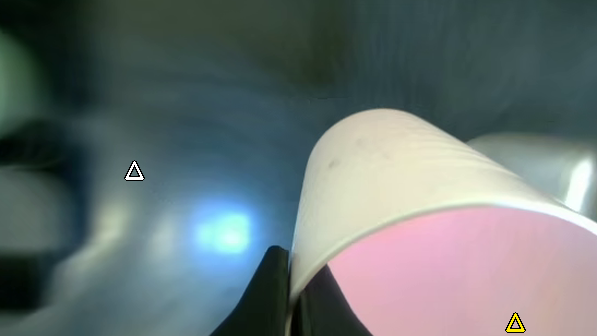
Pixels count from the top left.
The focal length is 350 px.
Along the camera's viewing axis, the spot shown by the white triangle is 23.0 centimetres out.
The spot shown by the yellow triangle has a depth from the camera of 12.1 centimetres.
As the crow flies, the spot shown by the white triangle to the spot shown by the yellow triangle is 21.7 centimetres.
